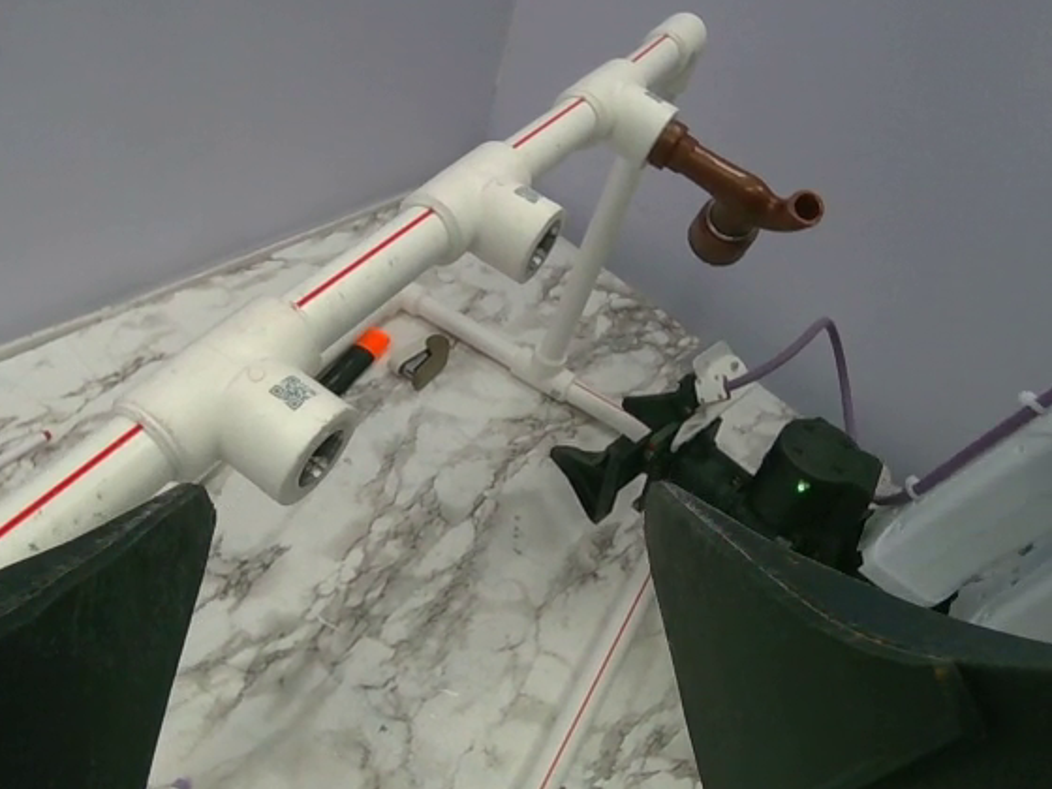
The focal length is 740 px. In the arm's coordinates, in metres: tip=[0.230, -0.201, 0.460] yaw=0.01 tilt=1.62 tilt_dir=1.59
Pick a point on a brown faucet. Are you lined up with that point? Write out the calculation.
Brown faucet: at (741, 209)
Spot straight below the gripper: below the image
Gap right in the image ≈ 0.177 m
Gap up in the image ≈ 0.271 m
Image right, in the arm's axes = (cos(yaw), sin(yaw)) = (cos(0.01), sin(0.01)) = (1.000, 0.010)
Image up, in the arm's axes = (-sin(yaw), cos(yaw)) = (-0.010, 1.000)
Move = gap right * image right + gap up * image up = 0.177 * (1.000, 0.010) + 0.271 * (-0.010, 1.000) = (0.174, 0.273) m
New position = tip + move = (0.230, -0.201) + (0.174, 0.273) = (0.404, 0.072) m
Distance to move = sqrt(0.174^2 + 0.273^2) = 0.324 m
Lined up (within 0.02 m)? 0.324 >= 0.02, so no
